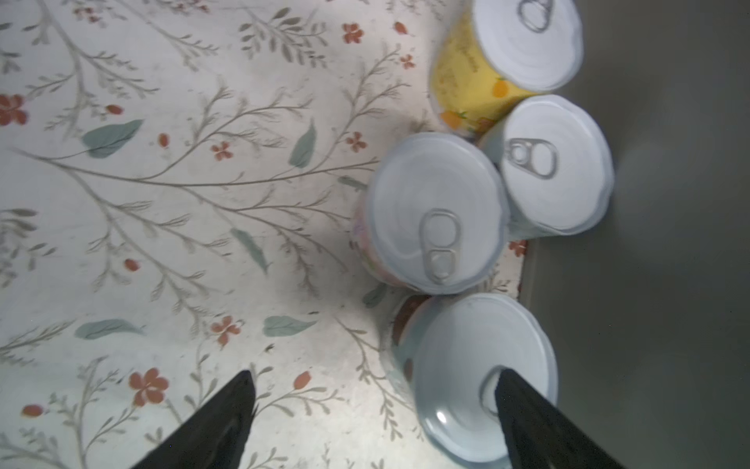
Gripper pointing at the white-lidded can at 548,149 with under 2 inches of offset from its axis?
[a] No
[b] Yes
[a] No
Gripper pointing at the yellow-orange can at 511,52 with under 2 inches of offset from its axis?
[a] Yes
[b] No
[b] No
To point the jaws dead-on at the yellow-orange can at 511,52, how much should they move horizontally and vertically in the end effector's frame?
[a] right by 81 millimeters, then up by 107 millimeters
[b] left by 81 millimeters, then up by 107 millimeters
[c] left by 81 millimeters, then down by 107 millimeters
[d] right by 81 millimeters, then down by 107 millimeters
[a] right by 81 millimeters, then up by 107 millimeters
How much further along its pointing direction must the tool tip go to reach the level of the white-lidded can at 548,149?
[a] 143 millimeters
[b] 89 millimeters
[b] 89 millimeters
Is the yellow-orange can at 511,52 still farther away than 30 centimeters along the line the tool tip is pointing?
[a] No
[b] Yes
[a] No
